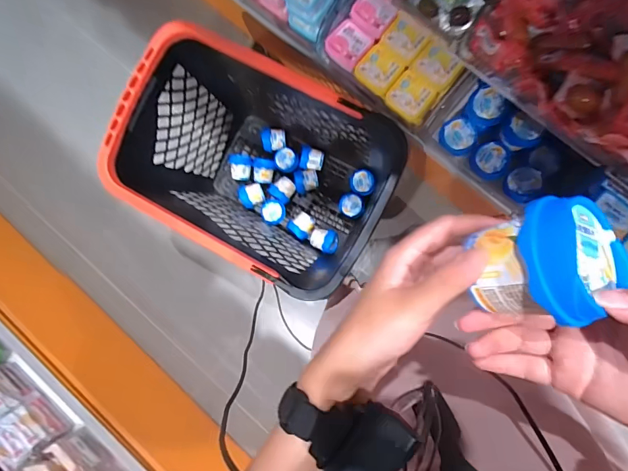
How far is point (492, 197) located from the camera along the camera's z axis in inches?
28.95

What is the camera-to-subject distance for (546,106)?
45.8 cm

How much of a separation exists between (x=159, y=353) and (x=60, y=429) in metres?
0.370

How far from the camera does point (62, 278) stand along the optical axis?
134.1 cm

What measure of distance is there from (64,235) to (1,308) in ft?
1.453

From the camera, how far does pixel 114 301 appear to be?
139.5 centimetres

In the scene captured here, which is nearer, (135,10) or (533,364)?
(533,364)

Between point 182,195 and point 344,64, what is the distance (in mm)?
519

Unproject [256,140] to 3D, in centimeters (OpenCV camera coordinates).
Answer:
(-17.9, -29.6, 124.6)

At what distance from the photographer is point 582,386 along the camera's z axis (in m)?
0.249

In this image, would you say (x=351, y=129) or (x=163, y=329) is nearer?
(x=351, y=129)

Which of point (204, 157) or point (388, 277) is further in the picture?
point (204, 157)

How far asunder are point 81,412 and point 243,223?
0.664m

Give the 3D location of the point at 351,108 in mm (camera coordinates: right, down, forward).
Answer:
(70, -237, 743)

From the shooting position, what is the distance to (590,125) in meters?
0.453

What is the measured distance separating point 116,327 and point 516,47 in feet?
4.441

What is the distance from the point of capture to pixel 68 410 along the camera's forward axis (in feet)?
3.413

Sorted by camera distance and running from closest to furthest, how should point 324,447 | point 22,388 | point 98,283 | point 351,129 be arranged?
1. point 324,447
2. point 351,129
3. point 22,388
4. point 98,283

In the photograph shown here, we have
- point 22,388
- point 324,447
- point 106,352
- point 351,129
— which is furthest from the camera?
point 106,352

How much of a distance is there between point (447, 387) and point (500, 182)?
0.391 meters

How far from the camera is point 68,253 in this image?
1489 millimetres

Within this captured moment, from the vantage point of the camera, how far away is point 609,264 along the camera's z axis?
221 mm

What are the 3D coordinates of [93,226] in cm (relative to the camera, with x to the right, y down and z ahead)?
(-83.2, -3.4, 151.2)
